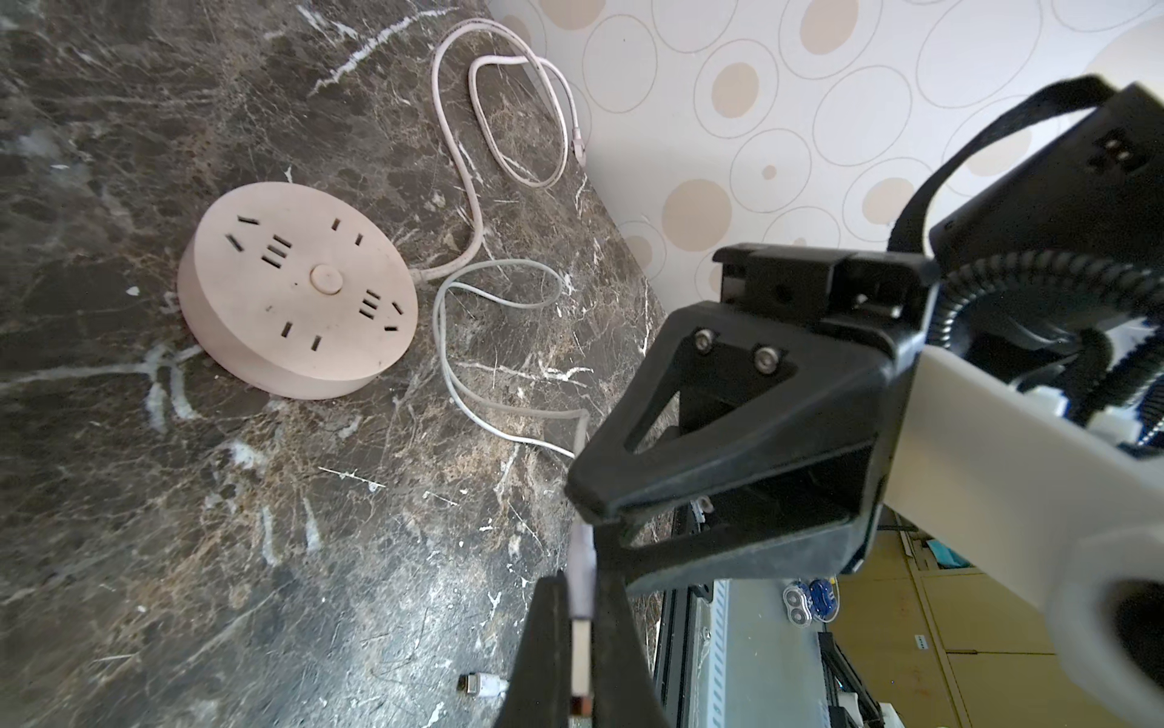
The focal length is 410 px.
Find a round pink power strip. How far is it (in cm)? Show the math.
Pixel: (296, 292)
Edge pixels: (254, 385), (345, 202)
Size in the image = √((345 - 254)² + (385 - 202)²) = 204 px
Actual size ≈ 10.2 cm
Depth = focal length · actual size / size in the image = 410 · 10.2 / 204 = 20.5 cm
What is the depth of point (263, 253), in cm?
18.6
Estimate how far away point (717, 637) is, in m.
0.45
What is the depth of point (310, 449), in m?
0.20
